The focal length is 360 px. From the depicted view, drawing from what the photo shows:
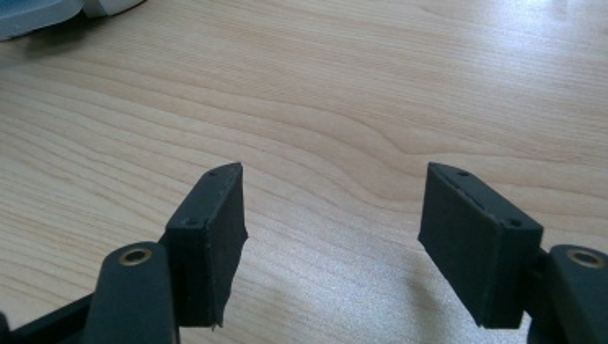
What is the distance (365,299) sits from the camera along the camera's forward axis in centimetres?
11.8

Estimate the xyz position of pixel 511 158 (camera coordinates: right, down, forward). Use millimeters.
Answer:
(84, -5, 143)

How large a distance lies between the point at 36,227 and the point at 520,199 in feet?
0.651

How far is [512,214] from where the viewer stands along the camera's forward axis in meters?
0.072

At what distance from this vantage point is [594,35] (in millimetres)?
178

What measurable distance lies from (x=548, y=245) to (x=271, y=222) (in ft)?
0.323

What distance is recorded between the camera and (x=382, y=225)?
0.133 m

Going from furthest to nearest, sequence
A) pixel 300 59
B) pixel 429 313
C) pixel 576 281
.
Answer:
1. pixel 300 59
2. pixel 429 313
3. pixel 576 281

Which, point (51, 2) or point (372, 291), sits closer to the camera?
point (372, 291)

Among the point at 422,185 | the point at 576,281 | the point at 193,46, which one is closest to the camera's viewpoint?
the point at 576,281

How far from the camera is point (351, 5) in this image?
0.222 m

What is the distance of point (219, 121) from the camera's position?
0.176m

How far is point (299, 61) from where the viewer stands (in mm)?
196

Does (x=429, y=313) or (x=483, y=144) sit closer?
(x=429, y=313)

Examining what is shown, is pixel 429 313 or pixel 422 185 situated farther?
pixel 422 185

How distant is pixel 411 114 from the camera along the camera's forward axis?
0.163 m

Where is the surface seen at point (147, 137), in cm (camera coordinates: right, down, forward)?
(-7.8, -1.7, 17.6)

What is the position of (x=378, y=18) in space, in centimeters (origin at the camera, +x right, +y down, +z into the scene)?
(4.5, -9.1, 21.0)

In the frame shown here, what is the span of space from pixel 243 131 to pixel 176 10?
13.6 cm

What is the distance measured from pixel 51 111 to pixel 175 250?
18.3 centimetres

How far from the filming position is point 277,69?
0.637 feet

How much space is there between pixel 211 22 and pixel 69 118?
0.105 metres

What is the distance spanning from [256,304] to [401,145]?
87 mm
